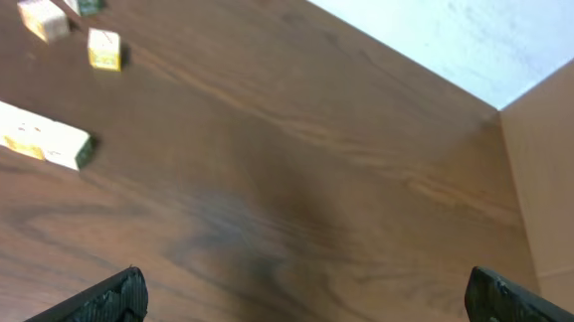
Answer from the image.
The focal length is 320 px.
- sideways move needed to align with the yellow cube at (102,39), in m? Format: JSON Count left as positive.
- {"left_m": 0.234}
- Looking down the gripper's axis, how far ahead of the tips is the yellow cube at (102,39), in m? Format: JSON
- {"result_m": 0.334}
